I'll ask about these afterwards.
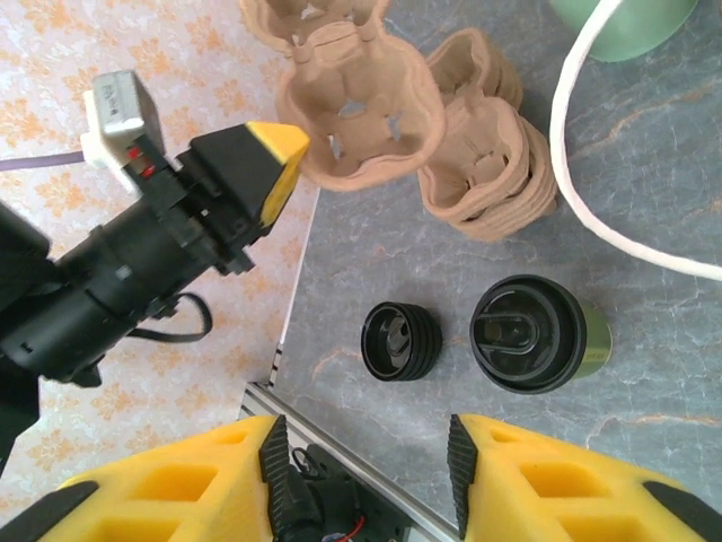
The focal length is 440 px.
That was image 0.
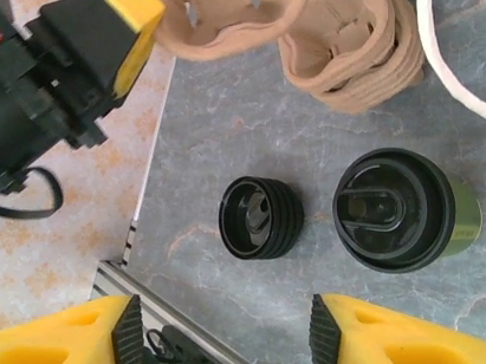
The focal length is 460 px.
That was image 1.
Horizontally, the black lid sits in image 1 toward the right.
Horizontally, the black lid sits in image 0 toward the right.
